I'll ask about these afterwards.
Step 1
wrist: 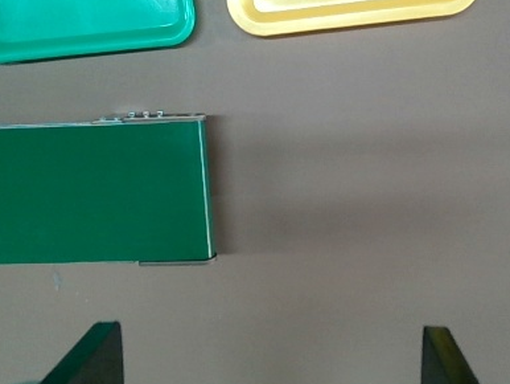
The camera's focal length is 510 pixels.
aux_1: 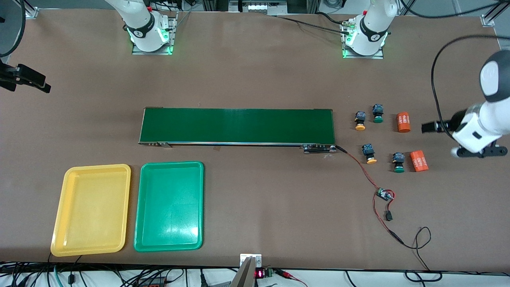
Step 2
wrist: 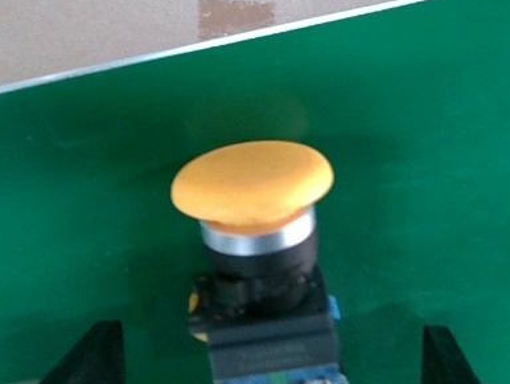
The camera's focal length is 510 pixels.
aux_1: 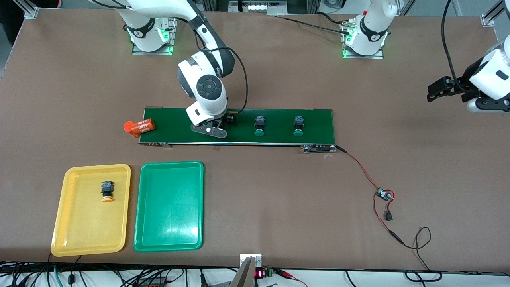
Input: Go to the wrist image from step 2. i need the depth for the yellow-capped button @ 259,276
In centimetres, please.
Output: 12.7cm.
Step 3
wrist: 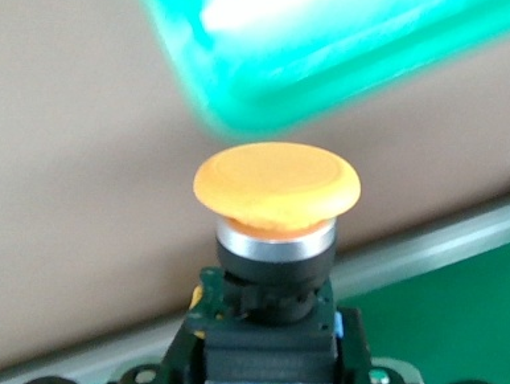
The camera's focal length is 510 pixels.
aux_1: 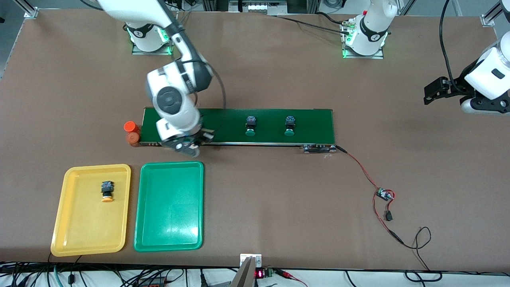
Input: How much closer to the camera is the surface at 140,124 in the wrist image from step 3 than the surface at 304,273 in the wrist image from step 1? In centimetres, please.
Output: 35.5cm.
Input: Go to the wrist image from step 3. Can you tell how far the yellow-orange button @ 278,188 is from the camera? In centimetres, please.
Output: 13.0cm.
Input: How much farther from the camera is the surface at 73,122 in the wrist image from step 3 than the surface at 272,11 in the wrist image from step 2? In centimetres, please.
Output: 7.6cm.
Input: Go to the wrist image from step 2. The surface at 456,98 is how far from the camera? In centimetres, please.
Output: 13.8cm.
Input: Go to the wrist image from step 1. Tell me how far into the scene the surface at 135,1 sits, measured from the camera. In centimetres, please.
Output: 56.1cm.
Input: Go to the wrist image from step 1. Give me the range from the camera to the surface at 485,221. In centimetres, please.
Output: 57.8cm.
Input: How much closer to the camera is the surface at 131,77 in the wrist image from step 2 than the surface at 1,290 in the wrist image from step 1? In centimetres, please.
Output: 55.0cm.
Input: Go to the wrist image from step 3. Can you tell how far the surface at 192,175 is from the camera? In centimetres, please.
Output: 27.4cm.
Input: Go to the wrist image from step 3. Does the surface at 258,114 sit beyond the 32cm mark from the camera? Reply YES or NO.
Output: NO.
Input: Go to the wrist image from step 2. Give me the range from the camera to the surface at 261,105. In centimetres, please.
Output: 13.7cm.
